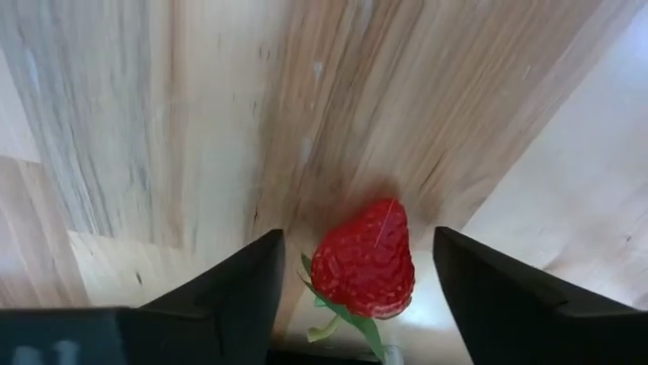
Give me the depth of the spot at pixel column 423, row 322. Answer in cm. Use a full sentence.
From where the picture was taken, the spot at pixel column 423, row 322 is about 15.8 cm away.

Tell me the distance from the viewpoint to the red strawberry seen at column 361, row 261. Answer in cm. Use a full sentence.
Along the camera's viewing axis, the red strawberry seen at column 361, row 261 is 9.2 cm out.

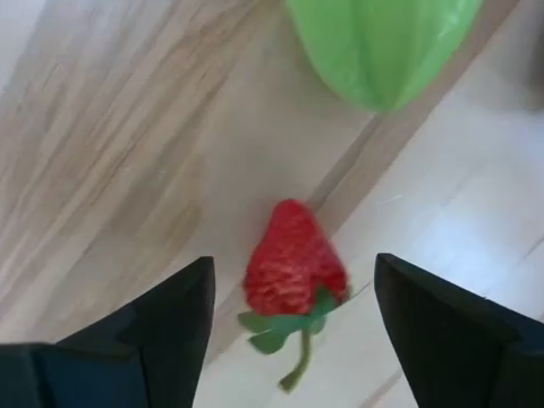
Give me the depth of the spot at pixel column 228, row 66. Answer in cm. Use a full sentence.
From where the picture was taken, the spot at pixel column 228, row 66 is about 10.3 cm away.

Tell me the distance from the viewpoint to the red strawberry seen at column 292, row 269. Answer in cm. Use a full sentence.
Along the camera's viewing axis, the red strawberry seen at column 292, row 269 is 9.5 cm out.

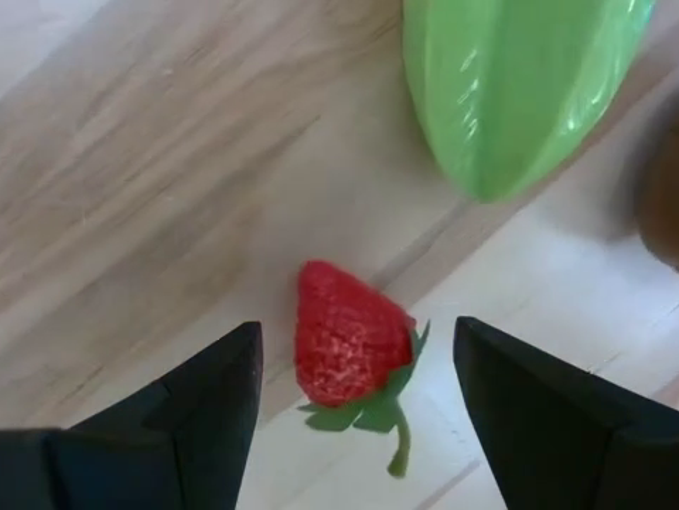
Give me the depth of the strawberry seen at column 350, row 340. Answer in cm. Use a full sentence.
From where the picture was taken, the strawberry seen at column 350, row 340 is about 10.5 cm away.

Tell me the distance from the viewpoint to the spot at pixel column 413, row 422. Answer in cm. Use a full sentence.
Along the camera's viewing axis, the spot at pixel column 413, row 422 is 15.0 cm out.

